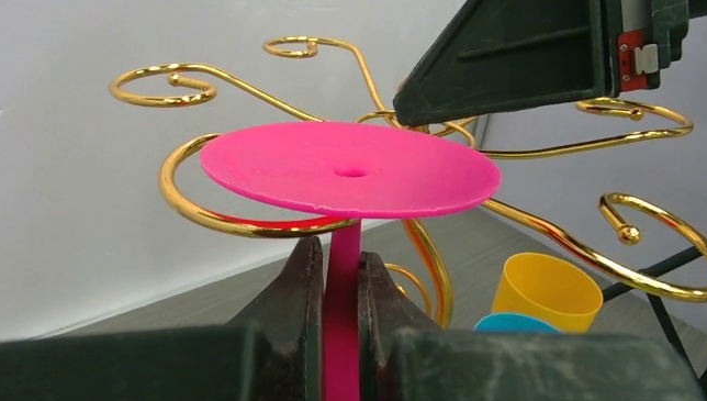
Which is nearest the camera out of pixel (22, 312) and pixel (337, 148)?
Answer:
Pixel (337, 148).
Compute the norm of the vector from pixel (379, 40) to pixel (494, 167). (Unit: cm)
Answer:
Approximately 56.6 centimeters.
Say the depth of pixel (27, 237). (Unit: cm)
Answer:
Approximately 46.1 centimeters.
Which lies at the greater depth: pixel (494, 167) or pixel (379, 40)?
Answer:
Pixel (379, 40).
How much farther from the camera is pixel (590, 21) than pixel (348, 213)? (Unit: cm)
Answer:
Approximately 6.4 centimeters.
